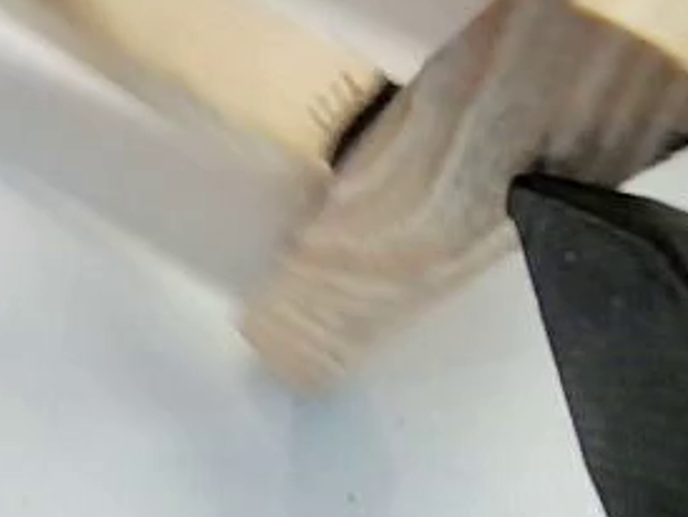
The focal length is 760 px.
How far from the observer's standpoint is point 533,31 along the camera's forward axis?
0.10 meters

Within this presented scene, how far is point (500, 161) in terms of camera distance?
0.362ft

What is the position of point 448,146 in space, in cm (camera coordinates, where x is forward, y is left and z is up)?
(11.6, -1.5, 1.7)

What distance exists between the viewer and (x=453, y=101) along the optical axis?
11.2 cm

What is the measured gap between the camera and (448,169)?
119 mm

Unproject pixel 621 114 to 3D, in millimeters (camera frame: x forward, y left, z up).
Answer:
(98, -32, 17)

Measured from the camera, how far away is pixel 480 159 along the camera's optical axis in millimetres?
112

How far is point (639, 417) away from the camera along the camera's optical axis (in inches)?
3.21

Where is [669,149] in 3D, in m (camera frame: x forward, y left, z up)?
(0.100, -0.038, 0.014)

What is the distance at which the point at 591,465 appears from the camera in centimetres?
9.1

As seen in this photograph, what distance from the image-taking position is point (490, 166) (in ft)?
0.37

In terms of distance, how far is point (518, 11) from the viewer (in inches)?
3.75
